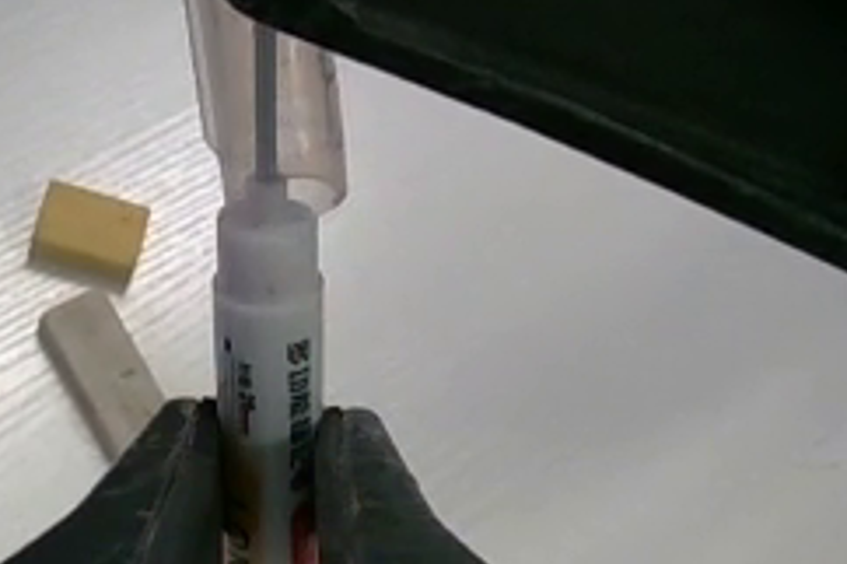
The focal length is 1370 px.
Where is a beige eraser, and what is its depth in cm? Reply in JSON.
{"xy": [85, 229], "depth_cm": 41.2}
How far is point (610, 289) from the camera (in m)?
0.470
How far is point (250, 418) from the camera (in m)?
0.137
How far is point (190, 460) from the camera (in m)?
0.124
